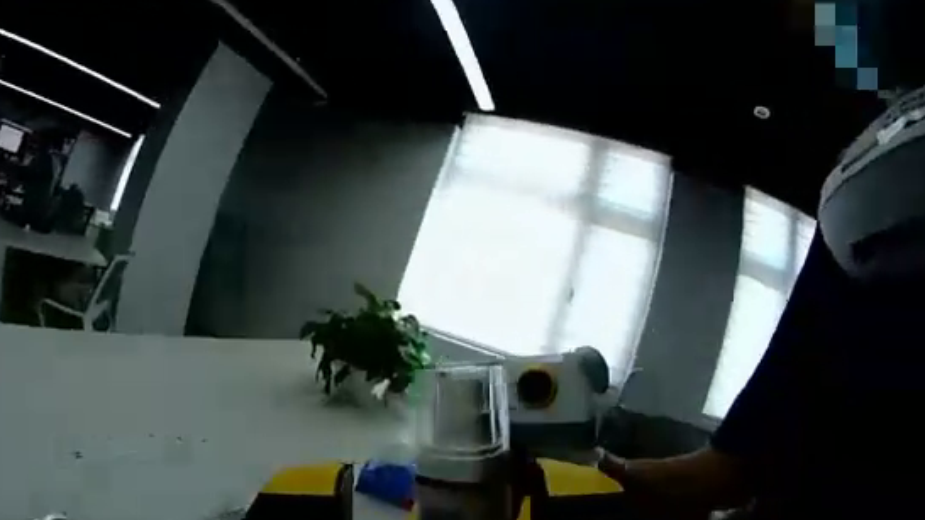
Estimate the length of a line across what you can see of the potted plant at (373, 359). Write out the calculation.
Real size ≈ 32.6 cm
Endpoints: (336, 311), (399, 392)
Apparent size = √((399 − 336)² + (392 − 311)²) = 103 px
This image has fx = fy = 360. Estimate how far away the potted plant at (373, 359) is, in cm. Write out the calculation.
Depth = focal length × real size / apparent size = 360 × 32.6 / 103 = 113.9 cm
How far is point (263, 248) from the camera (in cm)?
312.5
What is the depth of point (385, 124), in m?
2.921
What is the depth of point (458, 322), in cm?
262.7
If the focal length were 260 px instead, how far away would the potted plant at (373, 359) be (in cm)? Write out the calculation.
Depth = focal length × real size / apparent size = 260 × 32.6 / 103 = 82.3 cm
